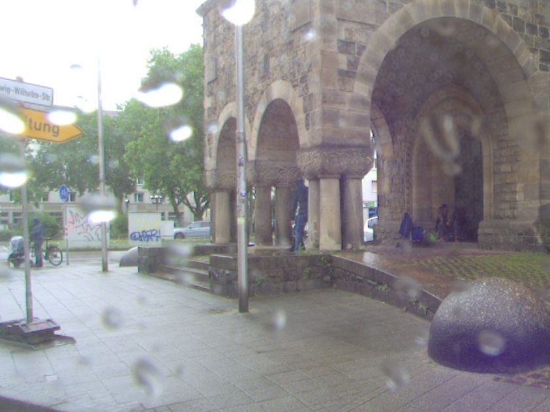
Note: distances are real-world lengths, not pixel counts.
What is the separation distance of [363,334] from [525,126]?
28.6ft

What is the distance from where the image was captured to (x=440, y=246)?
16.8 metres

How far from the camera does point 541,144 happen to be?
1356cm

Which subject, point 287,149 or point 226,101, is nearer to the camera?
point 287,149

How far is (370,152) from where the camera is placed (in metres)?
11.8

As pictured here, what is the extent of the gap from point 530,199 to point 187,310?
27.0 feet

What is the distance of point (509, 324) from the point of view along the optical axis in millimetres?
5432

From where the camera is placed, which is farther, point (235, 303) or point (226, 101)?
point (226, 101)

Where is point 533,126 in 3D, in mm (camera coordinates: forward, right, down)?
(13713, 5798, -1761)

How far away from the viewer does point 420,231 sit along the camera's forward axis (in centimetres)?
1739

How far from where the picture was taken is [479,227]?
1696 centimetres

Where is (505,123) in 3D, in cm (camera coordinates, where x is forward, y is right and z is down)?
(1458, 546, -192)

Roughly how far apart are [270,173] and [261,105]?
1.46 meters

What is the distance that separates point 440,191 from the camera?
17.8 meters

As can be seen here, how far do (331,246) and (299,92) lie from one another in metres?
2.96

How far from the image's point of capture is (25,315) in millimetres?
10299

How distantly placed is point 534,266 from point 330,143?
4.34m

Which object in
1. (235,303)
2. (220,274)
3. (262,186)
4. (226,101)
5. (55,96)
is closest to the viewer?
(55,96)

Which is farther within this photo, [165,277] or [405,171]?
[405,171]

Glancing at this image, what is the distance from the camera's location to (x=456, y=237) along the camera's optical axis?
17168 millimetres

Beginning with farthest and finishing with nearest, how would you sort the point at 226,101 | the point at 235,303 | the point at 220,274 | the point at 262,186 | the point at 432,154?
the point at 432,154, the point at 226,101, the point at 262,186, the point at 220,274, the point at 235,303

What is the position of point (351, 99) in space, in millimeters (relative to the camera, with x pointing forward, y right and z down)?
(11684, 1395, -1876)

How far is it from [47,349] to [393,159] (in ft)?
43.3
